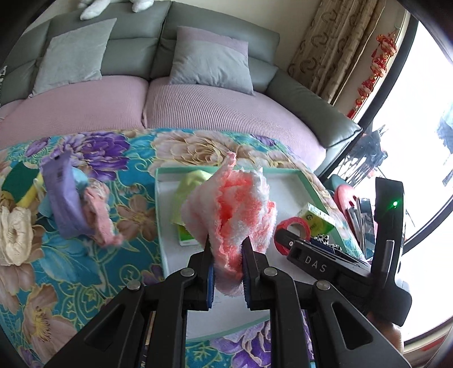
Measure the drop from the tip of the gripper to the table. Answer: The drop is 94 mm.
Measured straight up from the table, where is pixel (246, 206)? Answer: Its height is 146 mm.
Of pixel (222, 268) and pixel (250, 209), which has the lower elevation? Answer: Pixel (222, 268) is lower.
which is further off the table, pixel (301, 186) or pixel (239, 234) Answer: Pixel (239, 234) is higher.
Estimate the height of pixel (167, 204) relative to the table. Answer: It's 0 mm up.
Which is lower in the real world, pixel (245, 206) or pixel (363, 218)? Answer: Pixel (363, 218) is lower.
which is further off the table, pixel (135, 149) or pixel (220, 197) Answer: Pixel (220, 197) is higher.
